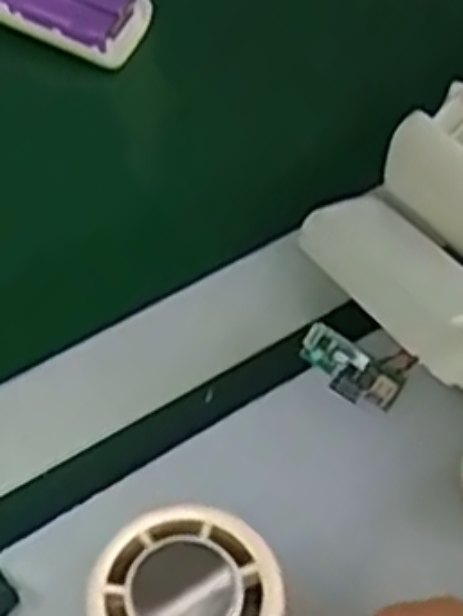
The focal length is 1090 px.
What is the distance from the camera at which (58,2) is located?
507 millimetres

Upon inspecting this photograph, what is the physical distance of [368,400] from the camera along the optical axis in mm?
393

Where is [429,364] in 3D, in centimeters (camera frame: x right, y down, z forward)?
(6.9, 2.0, 37.8)

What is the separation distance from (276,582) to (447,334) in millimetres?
115

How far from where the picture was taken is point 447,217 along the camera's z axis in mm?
424

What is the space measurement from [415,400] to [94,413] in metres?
0.129

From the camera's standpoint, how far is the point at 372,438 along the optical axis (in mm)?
395

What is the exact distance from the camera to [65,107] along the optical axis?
54.6 cm

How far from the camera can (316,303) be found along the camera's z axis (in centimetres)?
42.9

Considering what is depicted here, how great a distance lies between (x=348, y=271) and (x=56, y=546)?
150 millimetres

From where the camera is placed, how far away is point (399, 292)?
1.295 ft

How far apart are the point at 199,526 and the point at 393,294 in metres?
0.130

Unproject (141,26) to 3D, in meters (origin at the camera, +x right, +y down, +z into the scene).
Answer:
(-0.042, -0.130, 0.516)

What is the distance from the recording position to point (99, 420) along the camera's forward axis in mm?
431

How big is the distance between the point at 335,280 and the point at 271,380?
55 millimetres

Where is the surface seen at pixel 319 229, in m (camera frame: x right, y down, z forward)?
(0.035, -0.030, 0.432)

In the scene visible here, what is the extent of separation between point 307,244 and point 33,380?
121 mm

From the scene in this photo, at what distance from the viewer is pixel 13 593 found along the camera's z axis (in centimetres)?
35.6
